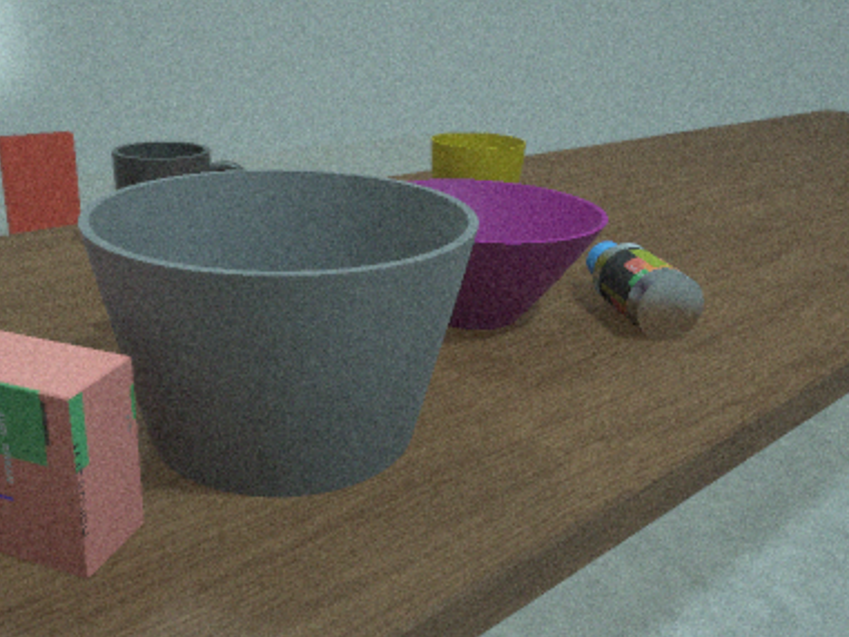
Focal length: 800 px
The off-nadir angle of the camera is 68 degrees.
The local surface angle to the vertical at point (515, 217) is 32 degrees.
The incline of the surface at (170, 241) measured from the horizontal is 78 degrees.
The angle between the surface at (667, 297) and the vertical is 0 degrees.
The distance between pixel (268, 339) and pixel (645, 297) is 310 mm.
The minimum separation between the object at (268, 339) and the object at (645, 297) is 174 mm.
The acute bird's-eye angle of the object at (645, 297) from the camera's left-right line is 77 degrees.
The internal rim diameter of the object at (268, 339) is 179 mm.
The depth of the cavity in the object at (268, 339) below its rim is 109 mm.
